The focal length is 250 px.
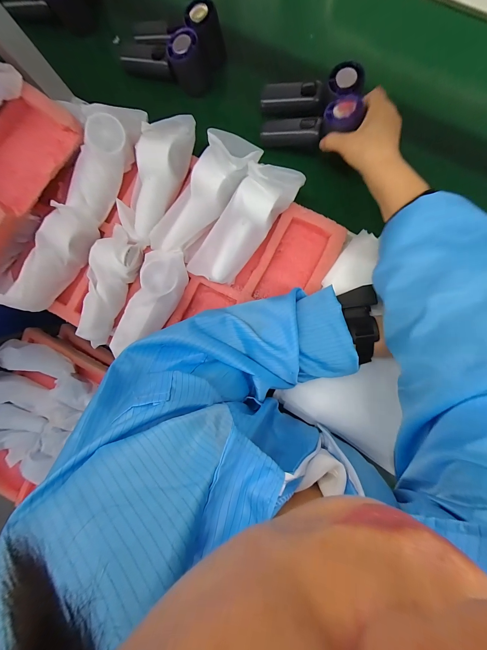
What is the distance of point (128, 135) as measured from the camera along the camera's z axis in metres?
0.36

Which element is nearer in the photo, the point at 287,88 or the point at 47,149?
the point at 47,149

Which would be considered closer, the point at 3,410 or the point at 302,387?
the point at 302,387

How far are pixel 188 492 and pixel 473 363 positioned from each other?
0.25m

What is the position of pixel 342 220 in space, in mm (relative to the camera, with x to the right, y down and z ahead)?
(166, -175, 413)

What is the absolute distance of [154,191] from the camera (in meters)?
0.36

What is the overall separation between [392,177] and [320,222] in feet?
0.34

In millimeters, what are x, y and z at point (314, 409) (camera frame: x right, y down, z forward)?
(105, 125, 367)

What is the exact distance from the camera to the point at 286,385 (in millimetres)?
330

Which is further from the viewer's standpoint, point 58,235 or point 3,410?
point 3,410

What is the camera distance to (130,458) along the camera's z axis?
158mm

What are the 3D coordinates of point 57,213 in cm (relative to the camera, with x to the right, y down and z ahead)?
(-26.6, -15.9, 35.3)

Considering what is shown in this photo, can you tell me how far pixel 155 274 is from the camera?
0.35m

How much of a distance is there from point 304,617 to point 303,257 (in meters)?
0.38

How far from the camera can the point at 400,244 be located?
276 mm

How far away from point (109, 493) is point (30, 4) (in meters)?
0.71

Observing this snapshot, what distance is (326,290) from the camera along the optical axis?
326 millimetres

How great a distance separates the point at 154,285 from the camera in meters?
0.35

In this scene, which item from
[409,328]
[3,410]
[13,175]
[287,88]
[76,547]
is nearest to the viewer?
[76,547]

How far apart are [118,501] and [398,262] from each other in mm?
328

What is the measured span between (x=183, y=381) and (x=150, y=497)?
9.0 cm

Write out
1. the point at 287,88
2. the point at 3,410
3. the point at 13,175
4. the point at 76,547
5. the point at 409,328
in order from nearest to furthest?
the point at 76,547, the point at 409,328, the point at 13,175, the point at 287,88, the point at 3,410

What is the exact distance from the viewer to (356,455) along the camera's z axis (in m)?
0.32
